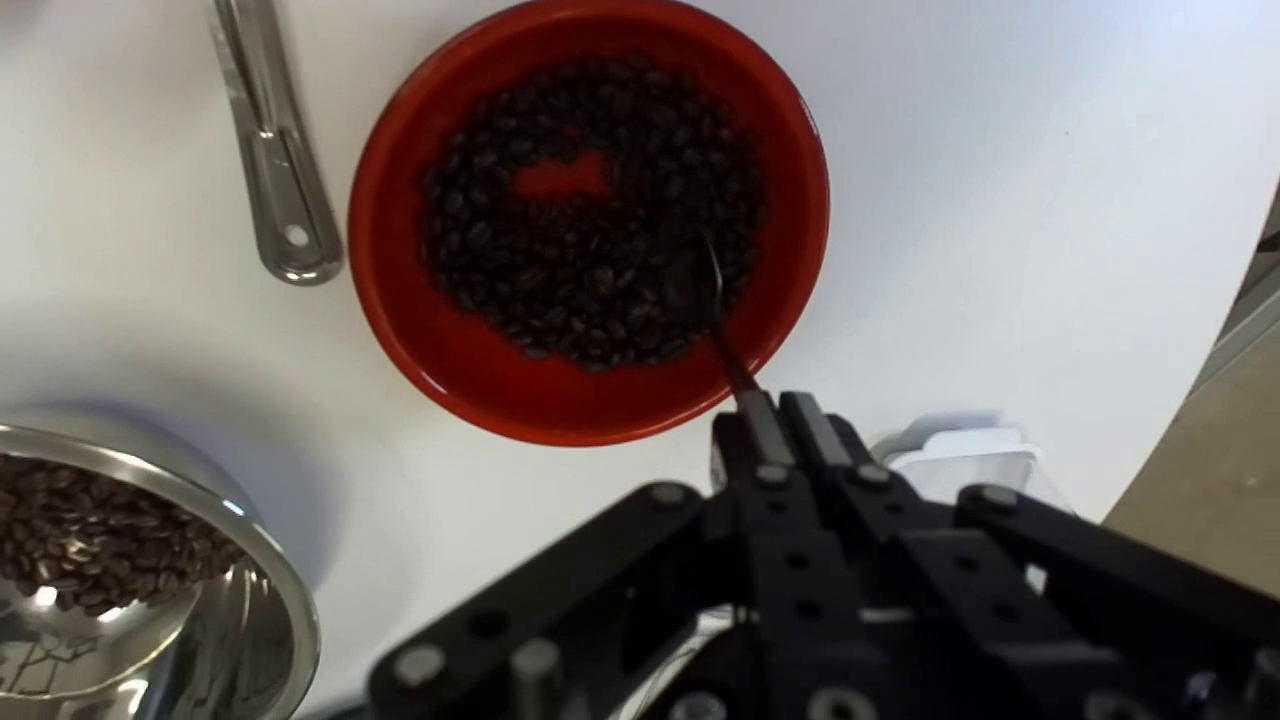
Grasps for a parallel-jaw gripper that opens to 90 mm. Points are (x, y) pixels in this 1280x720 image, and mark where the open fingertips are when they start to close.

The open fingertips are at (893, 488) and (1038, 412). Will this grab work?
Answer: Yes

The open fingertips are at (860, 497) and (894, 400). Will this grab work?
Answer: No

